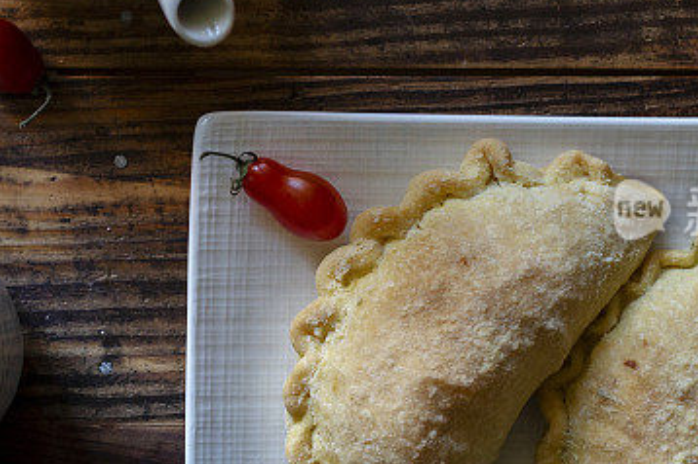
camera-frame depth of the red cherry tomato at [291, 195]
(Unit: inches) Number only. 17.9
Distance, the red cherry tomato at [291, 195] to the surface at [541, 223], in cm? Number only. 7.8
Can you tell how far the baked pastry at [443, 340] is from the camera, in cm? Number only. 44.0
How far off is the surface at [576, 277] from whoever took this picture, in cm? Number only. 44.4
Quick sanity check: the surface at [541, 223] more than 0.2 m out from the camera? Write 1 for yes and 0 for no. 1
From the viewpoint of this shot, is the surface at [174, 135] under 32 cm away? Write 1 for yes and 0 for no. 0
